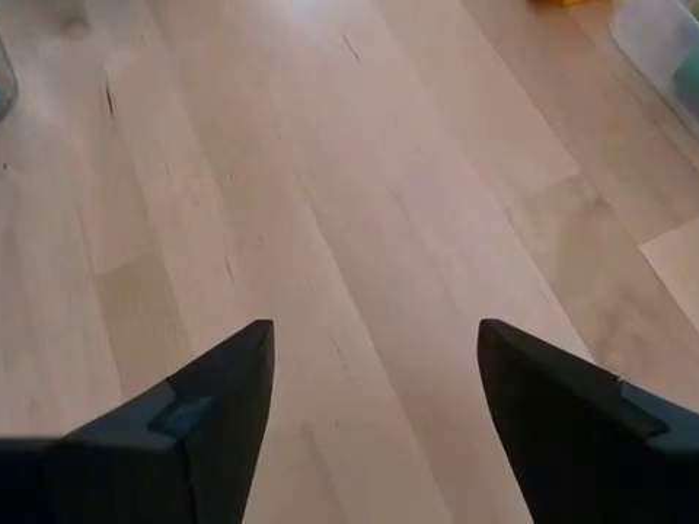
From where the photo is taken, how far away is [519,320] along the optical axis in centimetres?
23.7

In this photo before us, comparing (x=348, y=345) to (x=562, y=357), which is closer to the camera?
(x=562, y=357)

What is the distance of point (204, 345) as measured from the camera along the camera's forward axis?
264mm

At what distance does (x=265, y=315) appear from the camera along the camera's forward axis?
26.2cm

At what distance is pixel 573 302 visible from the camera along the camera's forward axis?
9.26 inches

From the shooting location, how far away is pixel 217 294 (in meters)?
0.271

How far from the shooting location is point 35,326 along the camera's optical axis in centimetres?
28.8

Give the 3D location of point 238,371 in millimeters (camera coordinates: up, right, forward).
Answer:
(-17, -18, 75)

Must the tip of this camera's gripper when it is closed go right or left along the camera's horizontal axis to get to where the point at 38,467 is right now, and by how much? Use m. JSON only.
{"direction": "left", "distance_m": 0.031}

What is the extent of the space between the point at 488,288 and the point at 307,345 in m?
0.099

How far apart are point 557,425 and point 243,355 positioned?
54 millimetres

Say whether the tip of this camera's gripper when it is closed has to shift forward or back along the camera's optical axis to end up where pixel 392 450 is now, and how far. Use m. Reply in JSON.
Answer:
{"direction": "forward", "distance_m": 0.122}

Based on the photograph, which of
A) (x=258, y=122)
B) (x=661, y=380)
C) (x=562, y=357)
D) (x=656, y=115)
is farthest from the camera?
(x=258, y=122)

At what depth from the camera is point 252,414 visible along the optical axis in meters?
0.082

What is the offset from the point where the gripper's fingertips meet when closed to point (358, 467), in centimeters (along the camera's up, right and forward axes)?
(-8.3, -0.3, 12.2)

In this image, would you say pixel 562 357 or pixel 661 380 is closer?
pixel 562 357

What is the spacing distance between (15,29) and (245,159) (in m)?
0.245

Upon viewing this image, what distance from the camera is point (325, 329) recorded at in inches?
9.99

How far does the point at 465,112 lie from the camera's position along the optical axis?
274 millimetres

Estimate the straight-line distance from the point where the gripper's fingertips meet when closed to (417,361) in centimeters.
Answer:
13.8

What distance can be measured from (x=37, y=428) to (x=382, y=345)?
207 mm

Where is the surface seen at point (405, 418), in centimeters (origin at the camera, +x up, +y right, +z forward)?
(-7.7, 2.8, 23.4)

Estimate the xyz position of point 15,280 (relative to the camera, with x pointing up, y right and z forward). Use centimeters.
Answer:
(-1.2, -21.7, 30.0)

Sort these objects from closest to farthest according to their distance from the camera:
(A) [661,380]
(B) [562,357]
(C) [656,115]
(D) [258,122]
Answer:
(B) [562,357]
(A) [661,380]
(C) [656,115]
(D) [258,122]

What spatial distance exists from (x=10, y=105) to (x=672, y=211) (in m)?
0.438

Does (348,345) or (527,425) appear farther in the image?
(348,345)

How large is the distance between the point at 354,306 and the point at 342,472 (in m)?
0.083
